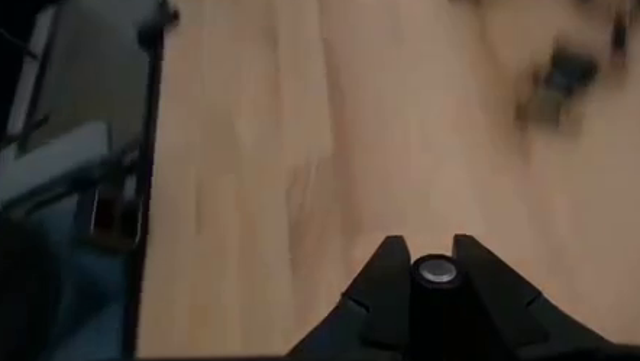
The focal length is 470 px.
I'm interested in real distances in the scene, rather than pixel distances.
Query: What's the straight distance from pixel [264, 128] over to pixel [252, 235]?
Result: 97 mm
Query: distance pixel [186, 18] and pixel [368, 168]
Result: 326 mm
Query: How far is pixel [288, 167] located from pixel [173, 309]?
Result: 146 mm
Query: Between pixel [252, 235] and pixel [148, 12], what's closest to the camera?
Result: Pixel [252, 235]
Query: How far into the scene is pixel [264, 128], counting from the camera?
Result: 417 mm
